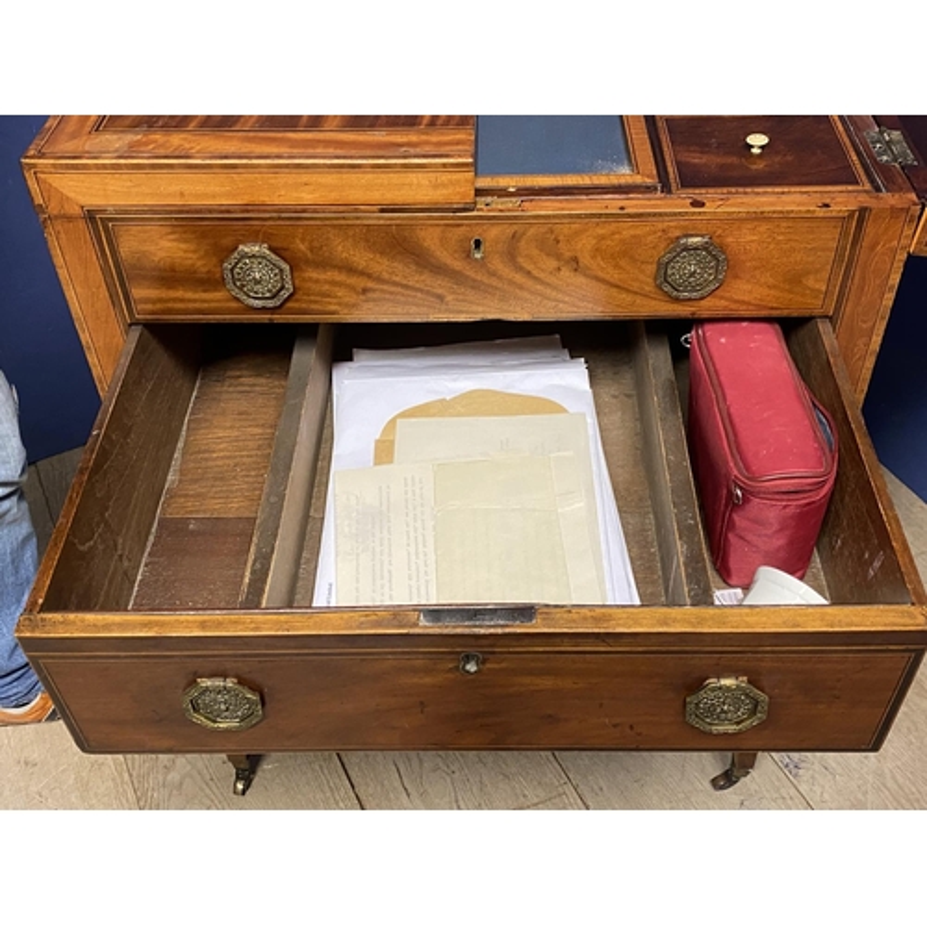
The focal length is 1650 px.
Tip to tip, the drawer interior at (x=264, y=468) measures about 0.64 m.
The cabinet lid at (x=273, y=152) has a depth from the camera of 1.19 m.
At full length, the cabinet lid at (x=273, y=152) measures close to 0.32 m.
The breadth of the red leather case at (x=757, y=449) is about 0.11 m.
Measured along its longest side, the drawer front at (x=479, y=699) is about 0.59 m.
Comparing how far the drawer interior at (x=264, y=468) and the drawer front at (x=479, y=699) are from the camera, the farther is the drawer interior.
